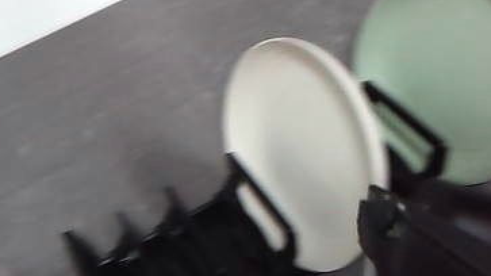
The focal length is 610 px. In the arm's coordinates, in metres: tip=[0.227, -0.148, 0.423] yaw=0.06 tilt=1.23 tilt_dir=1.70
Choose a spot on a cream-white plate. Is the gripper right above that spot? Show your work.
Cream-white plate: pixel (299, 153)
Where the gripper would land: below the picture
Gap right in the picture: about 0.062 m
Gap up in the picture: about 0.304 m
Picture right, in the arm's axes = (cos(yaw), sin(yaw)) = (cos(0.06), sin(0.06)) = (0.998, 0.060)
Picture up, in the arm's axes = (-sin(yaw), cos(yaw)) = (-0.060, 0.998)
Move = gap right * picture right + gap up * picture up = 0.062 * (0.998, 0.060) + 0.304 * (-0.060, 0.998) = (0.044, 0.307) m
New position = tip + move = (0.227, -0.148) + (0.044, 0.307) = (0.271, 0.159) m
Length of the move = sqrt(0.044^2 + 0.307^2) = 0.310 m
Lined up (within 0.02 m)? 0.310 >= 0.02, so no
